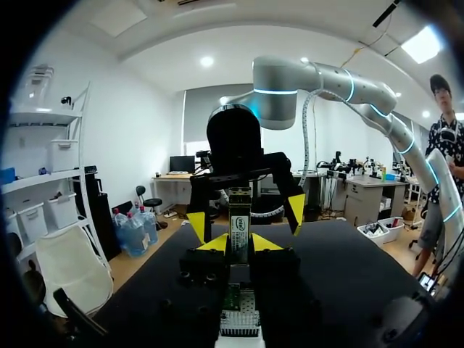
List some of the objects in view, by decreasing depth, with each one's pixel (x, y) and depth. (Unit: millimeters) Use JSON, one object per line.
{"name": "black monitor", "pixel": [177, 163], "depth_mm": 3042}
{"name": "white desk", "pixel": [157, 192], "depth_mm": 2598}
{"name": "black stool", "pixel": [151, 204], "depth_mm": 1925}
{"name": "clear plastic water bottle", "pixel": [135, 209], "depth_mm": 1654}
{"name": "clear plastic water bottle", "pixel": [148, 219], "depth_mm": 1536}
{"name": "clear plastic water bottle", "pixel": [119, 219], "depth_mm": 1312}
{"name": "clear plastic water bottle", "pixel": [136, 241], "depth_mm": 1281}

